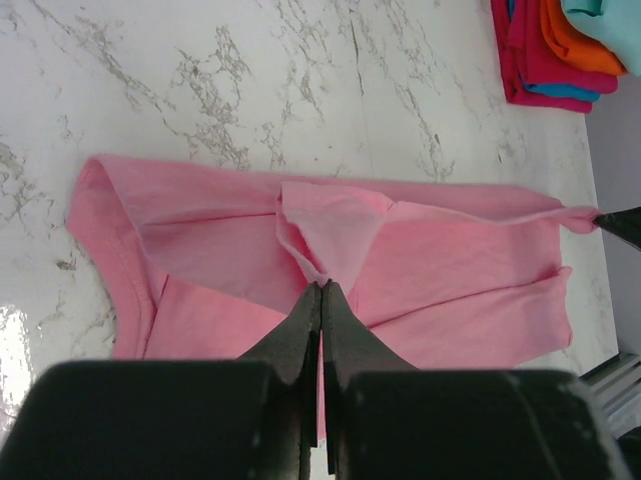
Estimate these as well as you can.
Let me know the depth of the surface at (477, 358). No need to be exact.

About 0.50m.

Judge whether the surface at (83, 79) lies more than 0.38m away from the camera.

No.

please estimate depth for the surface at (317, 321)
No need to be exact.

About 0.10m.

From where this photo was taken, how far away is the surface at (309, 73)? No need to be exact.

About 0.40m.

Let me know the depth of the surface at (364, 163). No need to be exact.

About 0.43m.

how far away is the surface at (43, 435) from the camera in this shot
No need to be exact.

About 0.03m.

